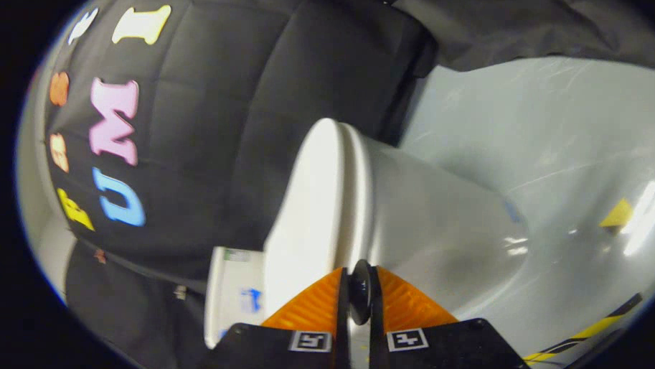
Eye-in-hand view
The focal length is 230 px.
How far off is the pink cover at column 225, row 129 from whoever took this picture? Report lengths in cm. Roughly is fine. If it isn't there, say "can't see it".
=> can't see it
Distance of point column 526, row 62 from the lens? Report lengths in cm. Roughly is fine.
=> Approx. 29 cm
